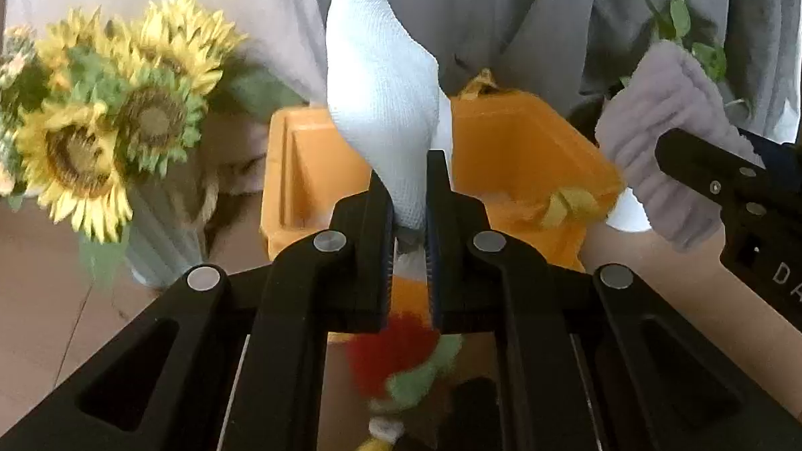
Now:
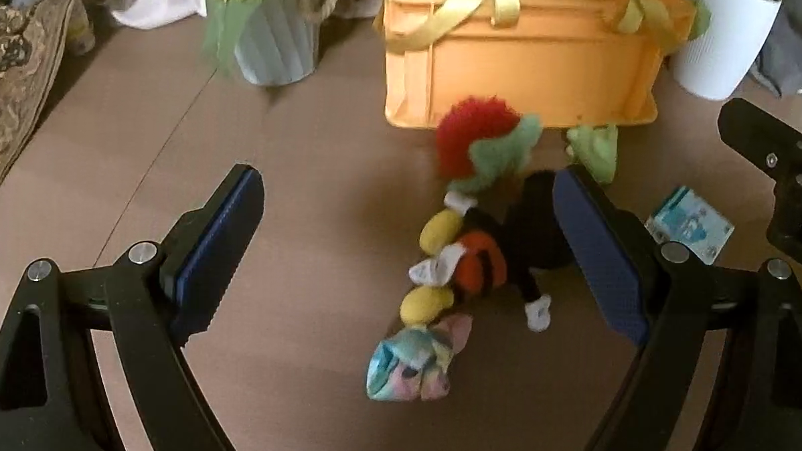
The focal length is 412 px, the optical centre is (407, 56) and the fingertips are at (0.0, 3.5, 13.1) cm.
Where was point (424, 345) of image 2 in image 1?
out of view
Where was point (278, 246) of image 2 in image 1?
out of view
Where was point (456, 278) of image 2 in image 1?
out of view
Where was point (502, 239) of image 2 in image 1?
out of view
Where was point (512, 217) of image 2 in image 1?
[444, 438]
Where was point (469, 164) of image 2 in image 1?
[389, 391]
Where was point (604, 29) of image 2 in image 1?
[526, 227]
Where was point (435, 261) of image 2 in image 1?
out of view
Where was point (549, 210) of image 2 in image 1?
[482, 433]
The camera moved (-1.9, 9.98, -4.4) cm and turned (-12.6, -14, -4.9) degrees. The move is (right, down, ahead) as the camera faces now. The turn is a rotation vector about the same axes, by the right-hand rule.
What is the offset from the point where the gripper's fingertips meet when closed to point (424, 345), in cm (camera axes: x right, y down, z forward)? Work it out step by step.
Match in image 1: out of view, so can't triangulate
Estimated depth ≈ 18.9 cm
Right of the camera ≈ 0.9 cm
Down from the camera ≈ 16.1 cm
From the fingertips = (right, down, depth) - fingertips = (0.9, 16.1, 18.9) - (0.0, 3.5, 13.1) = (0.9, 12.6, 5.8) cm
Between the fingers? no
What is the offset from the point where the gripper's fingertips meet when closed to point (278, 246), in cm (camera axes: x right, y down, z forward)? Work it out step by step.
Match in image 1: out of view, so can't triangulate
Estimated depth ≈ 28.3 cm
Right of the camera ≈ -10.0 cm
Down from the camera ≈ 14.7 cm
From the fingertips = (right, down, depth) - fingertips = (-10.0, 14.7, 28.3) - (0.0, 3.5, 13.1) = (-10.0, 11.2, 15.2) cm
Between the fingers? no
